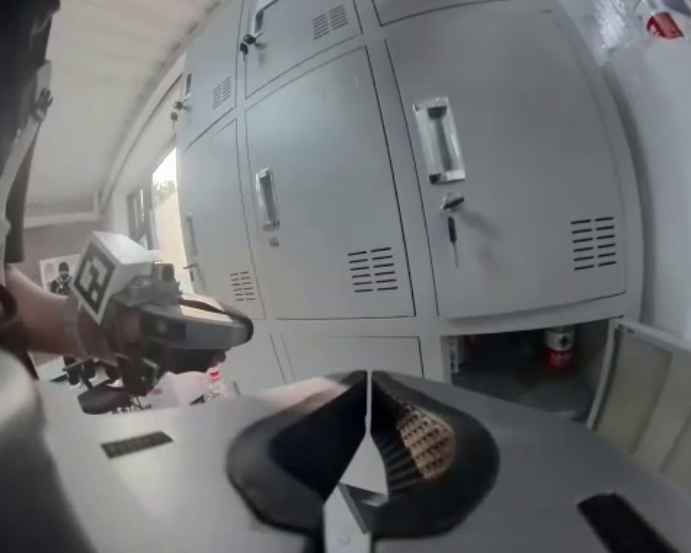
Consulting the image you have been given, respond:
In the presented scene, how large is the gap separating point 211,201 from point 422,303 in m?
0.49

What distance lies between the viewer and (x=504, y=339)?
0.53m

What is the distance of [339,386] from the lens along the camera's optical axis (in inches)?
3.50

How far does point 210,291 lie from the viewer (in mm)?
520

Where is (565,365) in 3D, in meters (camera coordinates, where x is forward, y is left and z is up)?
(0.304, -0.442, -0.191)

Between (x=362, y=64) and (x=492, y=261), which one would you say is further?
(x=362, y=64)

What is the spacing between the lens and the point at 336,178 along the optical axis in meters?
0.31

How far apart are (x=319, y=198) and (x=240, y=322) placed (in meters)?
0.21

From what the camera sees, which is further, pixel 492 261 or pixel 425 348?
pixel 425 348

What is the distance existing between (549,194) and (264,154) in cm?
43.9

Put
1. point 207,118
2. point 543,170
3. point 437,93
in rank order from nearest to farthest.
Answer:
1. point 543,170
2. point 437,93
3. point 207,118

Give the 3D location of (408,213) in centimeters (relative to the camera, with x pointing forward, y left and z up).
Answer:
(27.0, -8.0, 8.3)

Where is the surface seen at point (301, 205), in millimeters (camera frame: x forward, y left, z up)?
(344, 71, 113)

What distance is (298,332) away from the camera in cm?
40.1

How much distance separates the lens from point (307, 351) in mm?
401

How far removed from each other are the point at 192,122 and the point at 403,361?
0.74 m

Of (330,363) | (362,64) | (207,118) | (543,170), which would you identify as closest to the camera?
(543,170)

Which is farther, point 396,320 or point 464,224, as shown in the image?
point 396,320

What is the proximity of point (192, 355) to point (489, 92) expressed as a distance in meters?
0.43

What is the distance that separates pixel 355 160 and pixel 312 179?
7.7 centimetres

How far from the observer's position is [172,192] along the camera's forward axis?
2055 mm

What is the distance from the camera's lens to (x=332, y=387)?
0.09 metres

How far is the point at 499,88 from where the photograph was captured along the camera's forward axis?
173 millimetres
